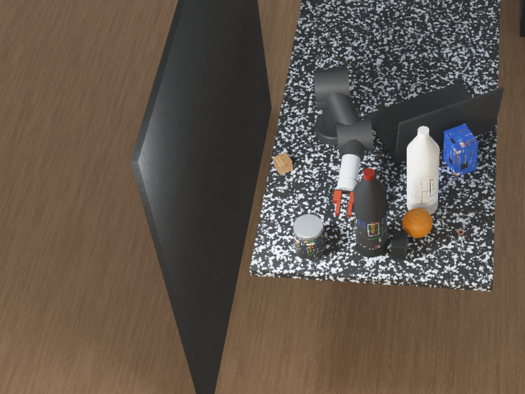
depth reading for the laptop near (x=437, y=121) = 3.21 m.
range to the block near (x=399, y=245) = 3.07 m.
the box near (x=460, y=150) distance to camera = 3.19 m.
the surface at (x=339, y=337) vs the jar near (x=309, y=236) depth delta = 0.94 m.
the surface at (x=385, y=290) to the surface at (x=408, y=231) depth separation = 1.00 m.
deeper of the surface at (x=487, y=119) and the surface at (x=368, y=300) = The surface at (x=368, y=300).
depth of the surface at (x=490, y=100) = 3.22 m.
